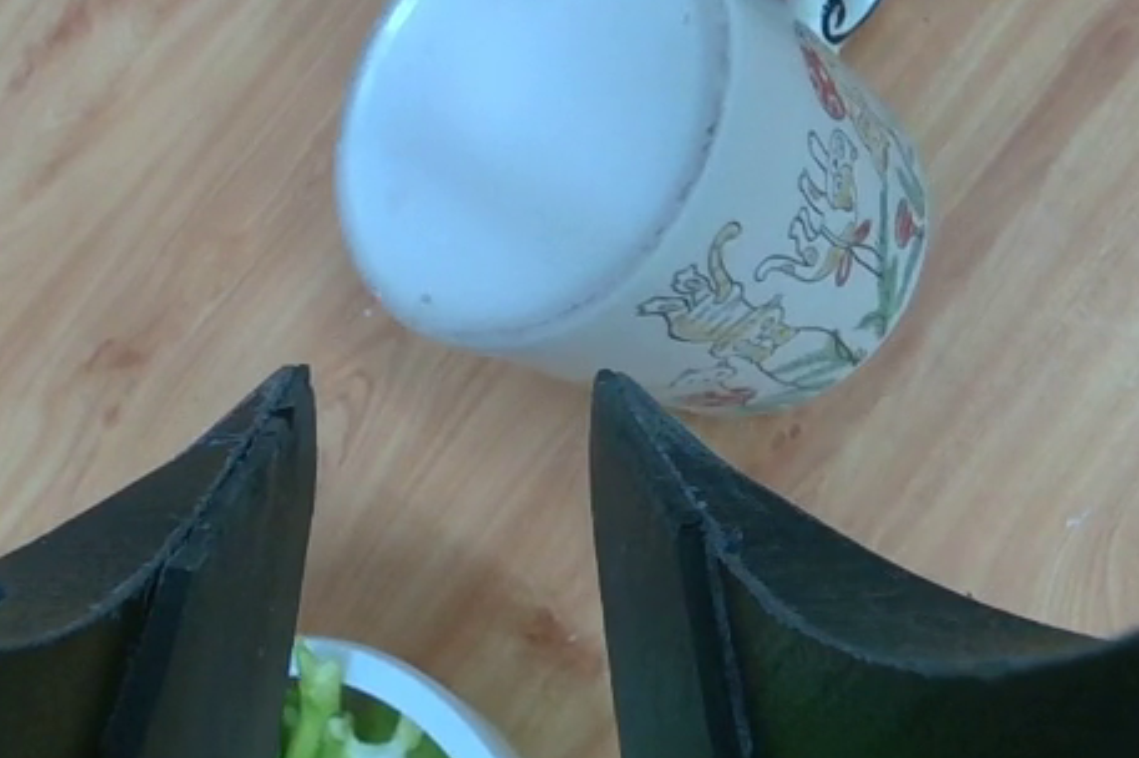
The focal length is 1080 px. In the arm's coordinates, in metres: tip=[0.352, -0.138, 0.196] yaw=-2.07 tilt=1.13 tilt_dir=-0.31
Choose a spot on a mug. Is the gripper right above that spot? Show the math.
Mug: at (636, 180)
Where the gripper would land: (670, 449)
Offset right in the picture ≈ 0.017 m (as if seen from straight overhead; perspective puts the point's pixel left of the landing spot)
Offset up in the picture ≈ 0.042 m
Picture right, in the arm's axes = (cos(yaw), sin(yaw)) = (cos(-2.07), sin(-2.07)) = (-0.479, -0.878)
Picture up, in the arm's axes = (-sin(yaw), cos(yaw)) = (0.878, -0.479)
Move = offset right * picture right + offset up * picture up = 0.017 * (-0.479, -0.878) + 0.042 * (0.878, -0.479) = (0.029, -0.035) m
New position = tip + move = (0.352, -0.138) + (0.029, -0.035) = (0.381, -0.173) m
Length of the move = sqrt(0.029^2 + (-0.035)^2) = 0.045 m
Lined up (within 0.02 m)? 0.045 >= 0.02, so no
